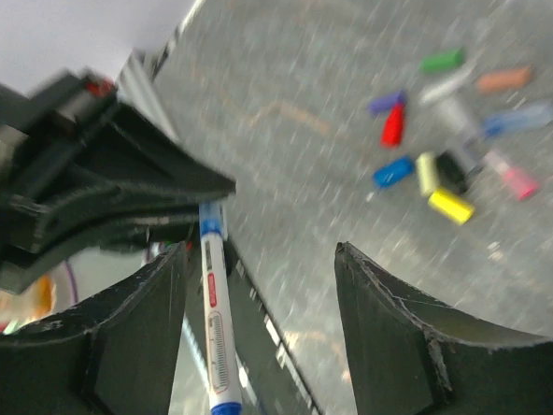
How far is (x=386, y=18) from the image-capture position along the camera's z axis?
0.36m

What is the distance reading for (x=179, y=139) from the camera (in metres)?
0.55

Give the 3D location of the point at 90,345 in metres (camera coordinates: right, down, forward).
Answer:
(-0.030, 0.023, 0.065)

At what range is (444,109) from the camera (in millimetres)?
324

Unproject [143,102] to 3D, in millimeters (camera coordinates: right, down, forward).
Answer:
(-201, -159, 602)

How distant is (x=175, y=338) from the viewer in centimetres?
12.5

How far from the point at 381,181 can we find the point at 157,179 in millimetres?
203

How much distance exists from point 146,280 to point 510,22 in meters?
0.33

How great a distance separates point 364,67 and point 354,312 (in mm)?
308

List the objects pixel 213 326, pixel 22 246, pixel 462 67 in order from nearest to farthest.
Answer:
1. pixel 22 246
2. pixel 213 326
3. pixel 462 67

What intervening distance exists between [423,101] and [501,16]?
80 mm

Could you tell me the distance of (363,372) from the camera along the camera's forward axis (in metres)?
0.11

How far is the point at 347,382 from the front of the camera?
362 mm

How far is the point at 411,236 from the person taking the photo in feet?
1.10

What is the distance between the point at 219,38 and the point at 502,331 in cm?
50.9

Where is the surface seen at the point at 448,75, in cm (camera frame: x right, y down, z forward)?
(13.7, -10.5, 32.3)

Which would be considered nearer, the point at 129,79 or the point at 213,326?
the point at 213,326

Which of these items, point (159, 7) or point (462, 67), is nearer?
point (462, 67)

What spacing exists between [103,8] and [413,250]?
53.1 cm

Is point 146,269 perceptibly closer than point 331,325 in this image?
Yes

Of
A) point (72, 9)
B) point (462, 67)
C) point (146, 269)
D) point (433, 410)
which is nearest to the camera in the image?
point (433, 410)

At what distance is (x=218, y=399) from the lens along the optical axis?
147mm

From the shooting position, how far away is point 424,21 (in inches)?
13.45
